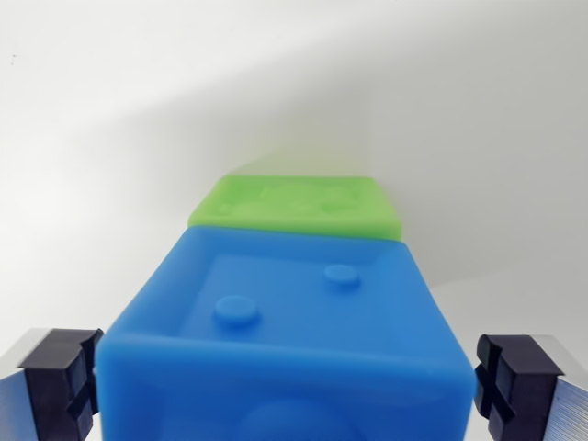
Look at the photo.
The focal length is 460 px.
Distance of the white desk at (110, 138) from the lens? 16.1 centimeters.
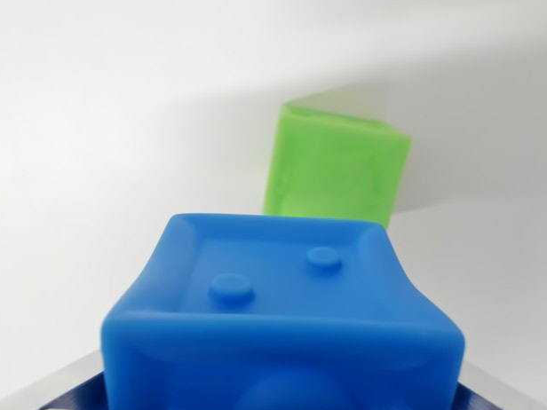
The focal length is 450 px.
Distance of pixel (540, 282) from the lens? 25.1 centimeters.
